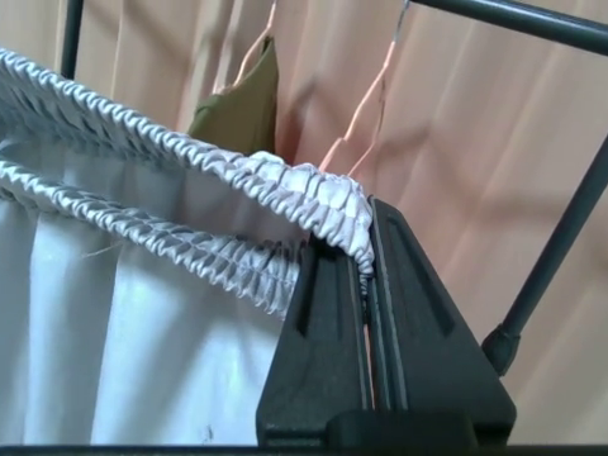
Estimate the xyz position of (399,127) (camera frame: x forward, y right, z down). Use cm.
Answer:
(58.1, 13.7, -14.4)

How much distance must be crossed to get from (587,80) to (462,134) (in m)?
0.155

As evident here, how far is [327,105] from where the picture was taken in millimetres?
599

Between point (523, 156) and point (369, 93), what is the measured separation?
0.223 metres

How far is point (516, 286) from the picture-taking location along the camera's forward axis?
59.7cm

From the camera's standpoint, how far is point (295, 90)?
24.54 inches

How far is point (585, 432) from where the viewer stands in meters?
0.642

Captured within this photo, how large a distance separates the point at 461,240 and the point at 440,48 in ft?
0.880

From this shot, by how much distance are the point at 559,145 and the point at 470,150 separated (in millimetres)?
109

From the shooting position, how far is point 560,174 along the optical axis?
0.524 meters

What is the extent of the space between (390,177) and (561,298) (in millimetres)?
310

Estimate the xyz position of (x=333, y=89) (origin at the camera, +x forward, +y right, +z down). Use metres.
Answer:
(0.588, 0.043, -0.199)

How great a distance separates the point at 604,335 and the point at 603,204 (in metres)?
0.204

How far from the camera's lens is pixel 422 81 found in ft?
1.824

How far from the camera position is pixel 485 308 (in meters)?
0.620

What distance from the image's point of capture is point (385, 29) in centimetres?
55.1

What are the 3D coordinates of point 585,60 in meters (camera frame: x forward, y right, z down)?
(0.466, 0.335, -0.200)

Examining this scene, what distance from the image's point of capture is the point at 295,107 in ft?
2.073
